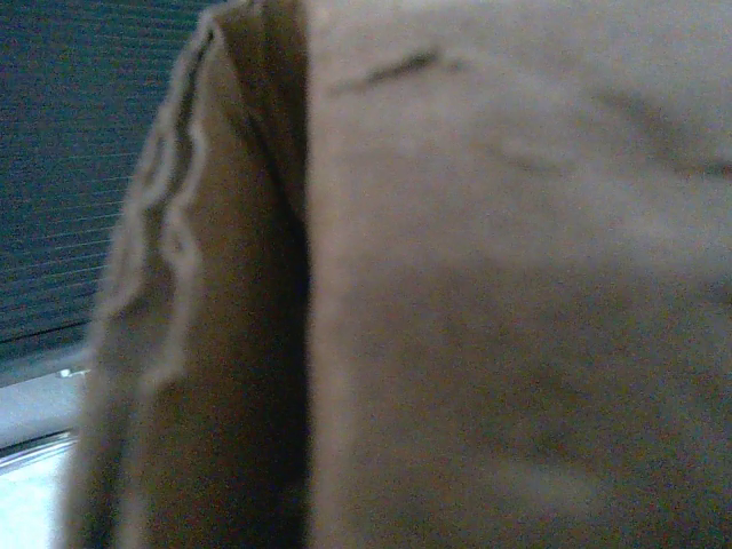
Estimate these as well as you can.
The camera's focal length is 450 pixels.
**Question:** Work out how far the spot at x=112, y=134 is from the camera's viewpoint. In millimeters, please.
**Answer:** about 180 millimeters

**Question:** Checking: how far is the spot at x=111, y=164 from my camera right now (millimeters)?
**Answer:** about 178 millimeters

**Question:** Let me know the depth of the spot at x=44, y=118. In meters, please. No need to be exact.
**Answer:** about 0.17 meters

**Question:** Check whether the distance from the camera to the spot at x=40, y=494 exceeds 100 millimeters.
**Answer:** yes

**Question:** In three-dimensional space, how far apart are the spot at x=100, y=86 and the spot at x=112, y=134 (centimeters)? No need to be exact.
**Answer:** about 2 centimeters

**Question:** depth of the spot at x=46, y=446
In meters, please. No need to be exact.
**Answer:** about 0.20 meters

